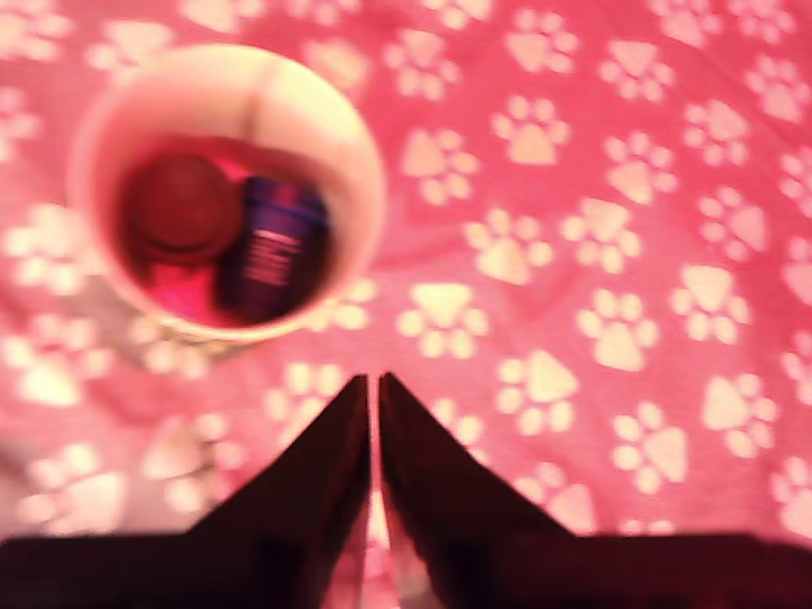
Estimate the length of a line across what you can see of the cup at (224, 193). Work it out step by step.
Real size: about 8.1 cm
Endpoints: (108, 277), (350, 104)
Size in the image = sqrt((350 - 108)^2 + (277 - 104)^2) = 297 px
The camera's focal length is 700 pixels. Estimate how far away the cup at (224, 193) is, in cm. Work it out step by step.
Distance from the camera = focal length * real size / size in the image = 700 * 8.1 / 297 = 19.1 cm
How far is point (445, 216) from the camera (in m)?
0.282
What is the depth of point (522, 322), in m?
0.277
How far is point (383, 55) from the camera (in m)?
0.294
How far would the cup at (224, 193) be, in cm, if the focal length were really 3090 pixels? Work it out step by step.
Distance from the camera = focal length * real size / size in the image = 3090 * 8.1 / 297 = 84.3 cm
